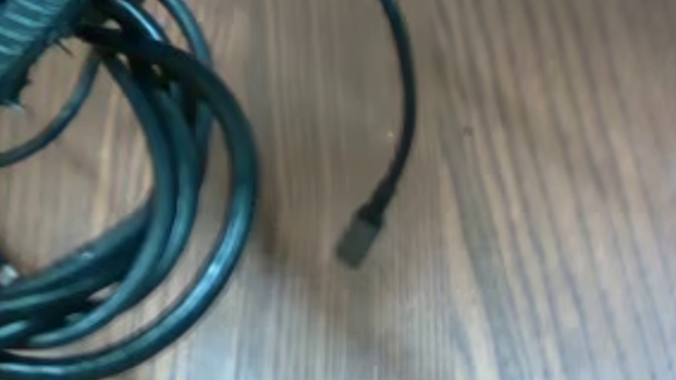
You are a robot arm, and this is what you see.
How far back from the lens is point [400, 259]?
A: 0.212 metres
B: 0.343 metres
Answer: B
Check whether the distance from the camera to point [182, 371] is below 0.2 metres.
A: Yes
B: No
Answer: B
Point [290, 99] is how far from the camera?
A: 0.221 metres
B: 0.379 metres
Answer: B
Of point [650, 228] and point [333, 5], which sits deeper in the scene?
A: point [333, 5]
B: point [650, 228]
Answer: A
Work out how far point [376, 118] is from point [650, 228].
A: 0.122 metres
B: 0.081 metres
Answer: A
what depth is point [548, 242] at
A: 0.339 metres
B: 0.632 metres
C: 0.098 metres
D: 0.182 metres
Answer: A
Is point [376, 118] nearer than 0.15 metres to the camera or not?
A: No
B: Yes
Answer: A
Estimate, in the real 3D scene, the distance from point [290, 99] to point [400, 259].
A: 0.058 metres
B: 0.096 metres
C: 0.157 metres
Answer: B
